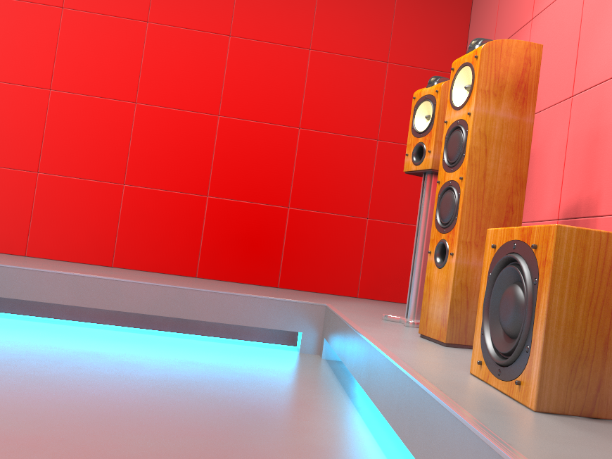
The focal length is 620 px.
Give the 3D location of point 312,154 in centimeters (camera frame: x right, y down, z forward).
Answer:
(4, -47, 389)

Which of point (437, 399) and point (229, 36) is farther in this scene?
point (229, 36)

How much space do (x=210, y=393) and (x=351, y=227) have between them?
204cm

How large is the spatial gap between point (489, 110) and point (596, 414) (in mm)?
1134

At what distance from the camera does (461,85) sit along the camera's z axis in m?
2.16

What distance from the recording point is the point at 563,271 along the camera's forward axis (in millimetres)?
1176

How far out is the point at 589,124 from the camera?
7.57 feet

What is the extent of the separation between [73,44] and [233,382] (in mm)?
2538

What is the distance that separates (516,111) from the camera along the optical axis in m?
2.06

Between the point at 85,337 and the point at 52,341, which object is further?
the point at 85,337

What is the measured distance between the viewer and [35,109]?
12.3ft

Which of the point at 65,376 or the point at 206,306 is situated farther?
the point at 206,306

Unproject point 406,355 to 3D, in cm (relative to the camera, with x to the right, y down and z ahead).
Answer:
(27, 34, 169)

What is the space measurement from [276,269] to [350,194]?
0.66m

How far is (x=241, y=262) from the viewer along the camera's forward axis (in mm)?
3837

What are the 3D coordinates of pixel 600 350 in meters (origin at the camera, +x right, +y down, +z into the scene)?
(0.56, 0.23, 1.18)

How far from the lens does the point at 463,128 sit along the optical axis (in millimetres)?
2063

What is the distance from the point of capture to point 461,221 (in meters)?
2.00

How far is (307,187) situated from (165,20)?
133 cm

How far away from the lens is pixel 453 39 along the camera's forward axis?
3.98 metres

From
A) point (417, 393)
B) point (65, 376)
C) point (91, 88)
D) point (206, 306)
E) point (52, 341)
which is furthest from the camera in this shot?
point (91, 88)

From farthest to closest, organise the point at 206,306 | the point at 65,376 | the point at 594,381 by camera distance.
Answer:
the point at 206,306
the point at 65,376
the point at 594,381

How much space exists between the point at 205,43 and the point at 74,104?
2.84 ft
